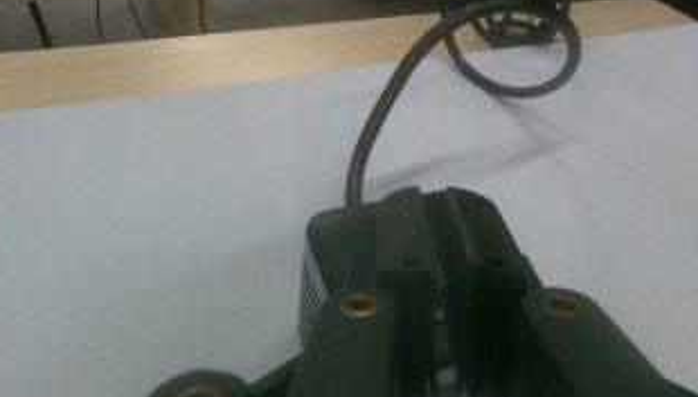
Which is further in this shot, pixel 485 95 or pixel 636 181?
pixel 485 95

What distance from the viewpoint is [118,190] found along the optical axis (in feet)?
0.747

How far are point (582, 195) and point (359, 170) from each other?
0.134 meters

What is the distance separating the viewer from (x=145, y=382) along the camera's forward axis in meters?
0.169

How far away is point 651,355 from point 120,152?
0.846 ft

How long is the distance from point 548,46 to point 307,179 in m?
0.259

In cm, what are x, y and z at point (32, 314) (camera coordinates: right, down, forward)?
(-11.3, 4.2, 18.3)

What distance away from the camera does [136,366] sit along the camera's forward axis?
17.3 centimetres

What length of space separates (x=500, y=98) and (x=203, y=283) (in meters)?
0.223

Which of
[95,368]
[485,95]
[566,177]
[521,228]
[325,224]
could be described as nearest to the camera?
[325,224]

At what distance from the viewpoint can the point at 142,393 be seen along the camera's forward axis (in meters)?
0.167

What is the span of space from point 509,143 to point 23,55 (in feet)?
1.027

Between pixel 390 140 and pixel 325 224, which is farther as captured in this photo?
pixel 390 140

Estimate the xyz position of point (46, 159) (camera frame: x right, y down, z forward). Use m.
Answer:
(-0.140, -0.018, 0.236)

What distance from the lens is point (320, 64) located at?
0.361 m

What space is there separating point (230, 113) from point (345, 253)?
0.165 m

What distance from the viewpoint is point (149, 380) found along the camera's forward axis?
170 millimetres

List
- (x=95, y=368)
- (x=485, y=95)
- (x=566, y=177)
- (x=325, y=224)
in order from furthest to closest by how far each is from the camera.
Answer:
(x=485, y=95), (x=566, y=177), (x=95, y=368), (x=325, y=224)

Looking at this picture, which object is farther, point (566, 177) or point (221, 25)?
point (221, 25)

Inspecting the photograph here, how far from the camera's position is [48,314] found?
0.183 meters

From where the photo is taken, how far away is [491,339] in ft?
0.251

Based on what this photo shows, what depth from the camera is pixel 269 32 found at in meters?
0.386

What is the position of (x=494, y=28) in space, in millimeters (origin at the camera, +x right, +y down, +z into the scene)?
(122, -143, 402)
